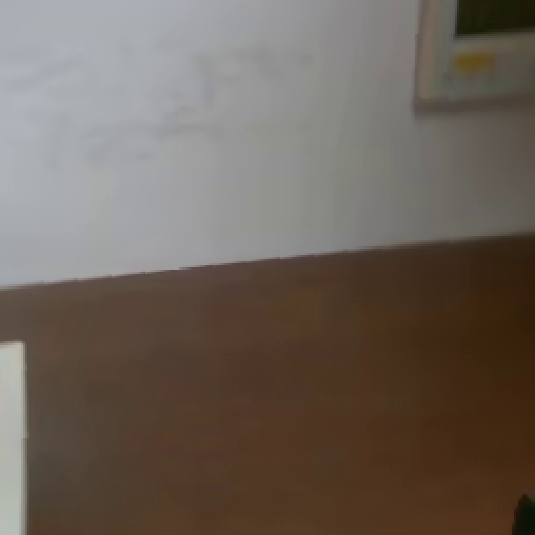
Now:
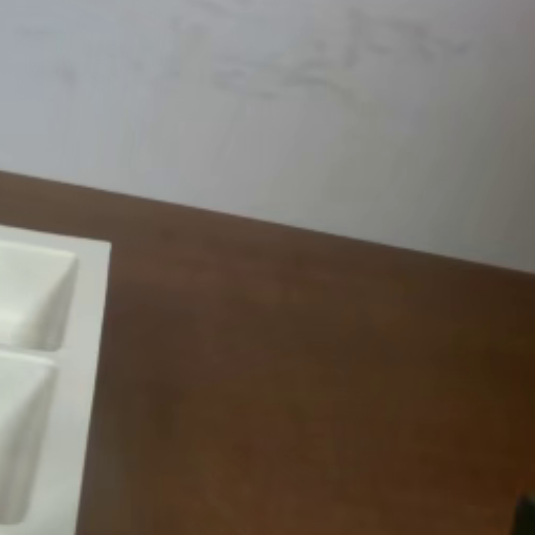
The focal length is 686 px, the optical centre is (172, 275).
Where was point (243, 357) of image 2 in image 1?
[181, 410]
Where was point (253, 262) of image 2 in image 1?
[178, 311]
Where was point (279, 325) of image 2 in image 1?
[212, 367]
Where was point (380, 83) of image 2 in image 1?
[245, 111]
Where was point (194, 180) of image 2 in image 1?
[104, 249]
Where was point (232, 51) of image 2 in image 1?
[99, 123]
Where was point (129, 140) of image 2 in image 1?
[30, 231]
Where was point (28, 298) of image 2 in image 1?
out of view
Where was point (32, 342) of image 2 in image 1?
out of view
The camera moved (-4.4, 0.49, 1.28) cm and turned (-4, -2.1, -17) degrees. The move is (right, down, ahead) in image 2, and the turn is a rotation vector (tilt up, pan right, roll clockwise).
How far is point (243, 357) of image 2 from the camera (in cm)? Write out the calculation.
In image 1: (181, 410)
Lens distortion: small
Corrected for the turn = (181, 410) rotated by (4, 2.1, 17) degrees = (173, 362)
Parallax in x = 173 - 243 = -70 px
Pixels from centre = 173 - 172 = 1 px
Depth = (focal length · move right - pixels from centre · move ahead) / parallax = (686 · (-4.4) - 1 · 1.28) / (-70) = (-3018.4 - 1.28) / (-70) = -3019.68 / (-70) = 43.1 cm
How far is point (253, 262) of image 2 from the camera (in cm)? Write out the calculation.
In image 1: (178, 311)
Lens distortion: small
Corrected for the turn = (178, 311) rotated by (4, 2.1, 17) degrees = (199, 268)
Parallax in x = 199 - 253 = -54 px
Pixels from centre = 199 - 172 = 27 px
Depth = (focal length · move right - pixels from centre · move ahead) / parallax = (686 · (-4.4) - 27 · 1.28) / (-54) = (-3018.4 - 34.56) / (-54) = -3052.96 / (-54) = 56.5 cm
